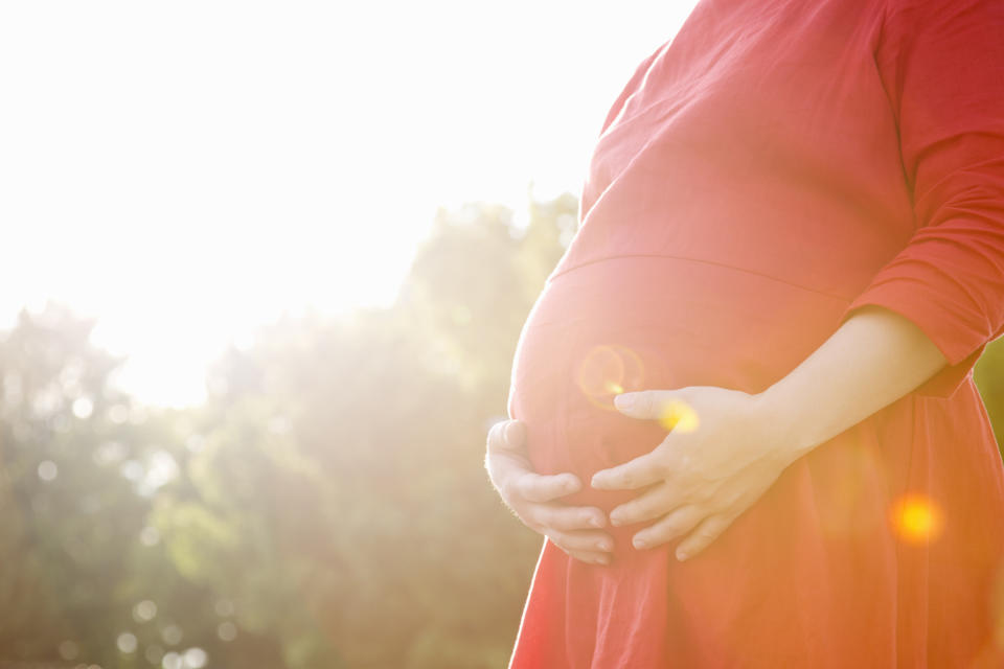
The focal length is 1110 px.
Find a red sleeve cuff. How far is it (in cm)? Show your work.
Location: (933, 326)
Opposite edges: (877, 279), (972, 370)
Span in pixels = √((972 - 877)² + (370 - 279)²) = 132 px
Actual span ≈ 11.0 cm
Distance from the camera = focal length × actual span / span in pixels = 1110 × 11.0 / 132 = 92.5 cm
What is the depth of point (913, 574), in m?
1.003
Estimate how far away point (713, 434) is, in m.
0.948
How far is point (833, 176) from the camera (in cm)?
104.0
